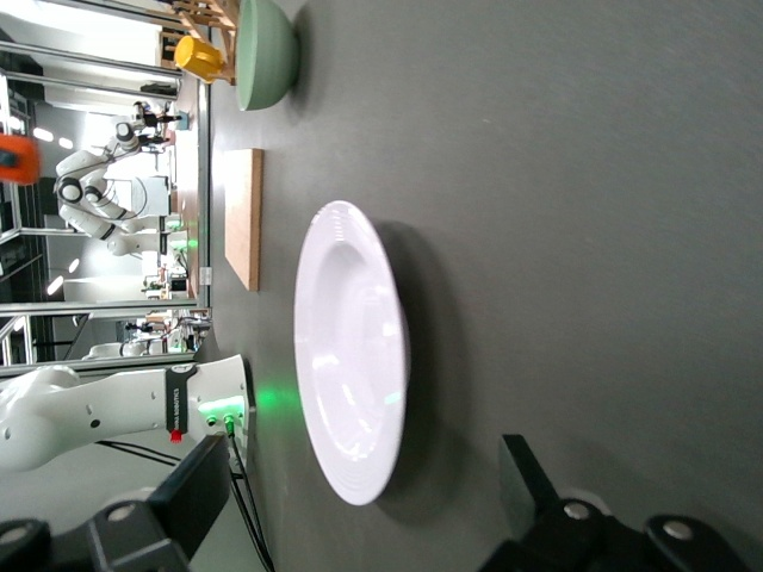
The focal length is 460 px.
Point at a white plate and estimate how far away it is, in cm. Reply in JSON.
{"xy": [351, 336], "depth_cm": 37.9}
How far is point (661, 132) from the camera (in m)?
0.155
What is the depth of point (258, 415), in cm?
81.4
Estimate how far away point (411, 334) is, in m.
0.309
